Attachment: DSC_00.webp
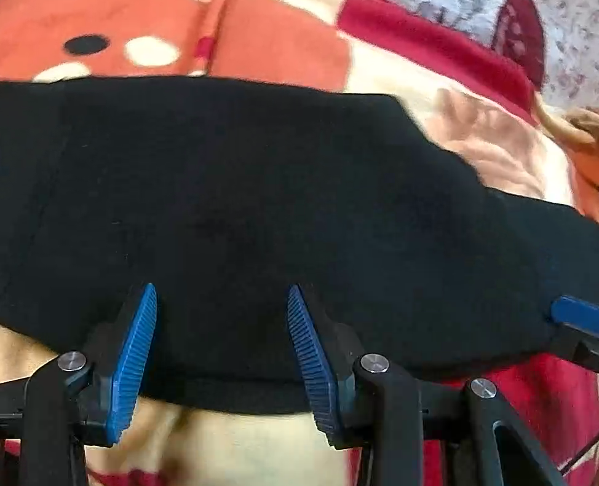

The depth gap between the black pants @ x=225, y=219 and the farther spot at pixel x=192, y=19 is 3.8 inches.
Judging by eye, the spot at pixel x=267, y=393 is 5.2 inches from the camera.
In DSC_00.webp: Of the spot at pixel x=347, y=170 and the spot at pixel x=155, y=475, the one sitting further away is the spot at pixel x=347, y=170.
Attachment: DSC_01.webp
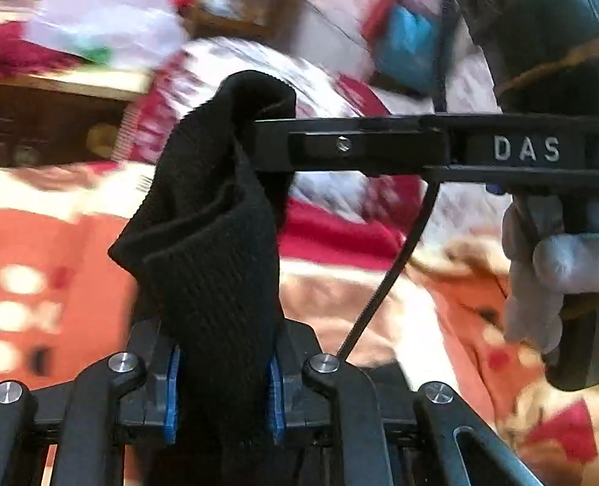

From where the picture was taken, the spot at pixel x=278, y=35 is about 59.8 inches away.
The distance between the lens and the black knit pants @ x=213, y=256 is 3.3 inches.
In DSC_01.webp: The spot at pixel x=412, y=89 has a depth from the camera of 44.5 inches.
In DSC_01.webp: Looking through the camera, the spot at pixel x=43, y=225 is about 12.2 inches away.
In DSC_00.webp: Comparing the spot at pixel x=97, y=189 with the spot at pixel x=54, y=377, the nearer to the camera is the spot at pixel x=54, y=377.
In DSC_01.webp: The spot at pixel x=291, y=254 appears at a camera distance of 17.3 inches.
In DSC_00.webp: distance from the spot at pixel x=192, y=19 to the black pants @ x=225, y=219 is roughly 7.6 inches
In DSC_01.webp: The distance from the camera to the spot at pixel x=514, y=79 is 4.7 inches.
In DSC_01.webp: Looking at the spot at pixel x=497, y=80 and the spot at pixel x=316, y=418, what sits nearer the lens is the spot at pixel x=316, y=418.
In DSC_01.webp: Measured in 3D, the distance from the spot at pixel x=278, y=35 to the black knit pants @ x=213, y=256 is 67.2 inches.
